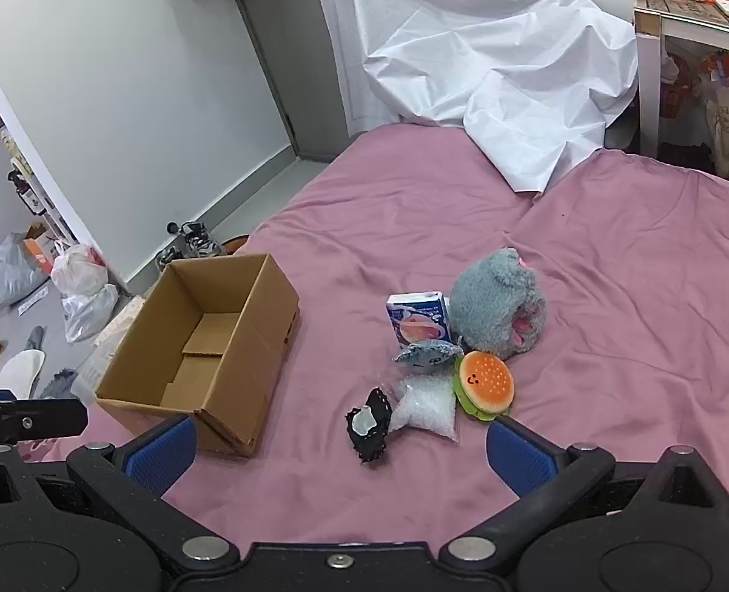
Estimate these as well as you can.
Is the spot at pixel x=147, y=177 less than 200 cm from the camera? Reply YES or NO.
YES
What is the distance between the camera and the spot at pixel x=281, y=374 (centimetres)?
46.0 cm
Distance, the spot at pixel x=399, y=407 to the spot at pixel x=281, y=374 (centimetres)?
15.1 cm
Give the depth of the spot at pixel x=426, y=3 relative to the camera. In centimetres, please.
76.2 cm
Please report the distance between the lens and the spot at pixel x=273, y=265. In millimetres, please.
452 mm
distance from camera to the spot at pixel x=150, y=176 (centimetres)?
133.2 cm
